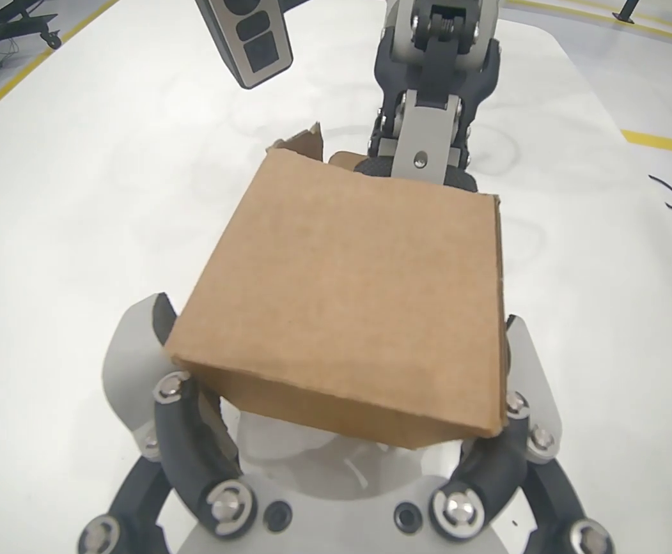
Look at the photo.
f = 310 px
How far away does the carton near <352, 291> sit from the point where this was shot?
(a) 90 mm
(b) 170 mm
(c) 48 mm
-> a
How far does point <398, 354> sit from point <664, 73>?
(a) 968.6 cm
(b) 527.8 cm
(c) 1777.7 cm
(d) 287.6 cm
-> d
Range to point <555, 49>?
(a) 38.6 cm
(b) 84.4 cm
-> a
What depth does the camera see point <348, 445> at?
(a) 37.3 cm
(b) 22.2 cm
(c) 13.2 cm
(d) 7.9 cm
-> c
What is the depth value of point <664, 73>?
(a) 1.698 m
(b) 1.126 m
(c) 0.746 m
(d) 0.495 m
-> a
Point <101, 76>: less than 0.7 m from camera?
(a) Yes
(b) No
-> a
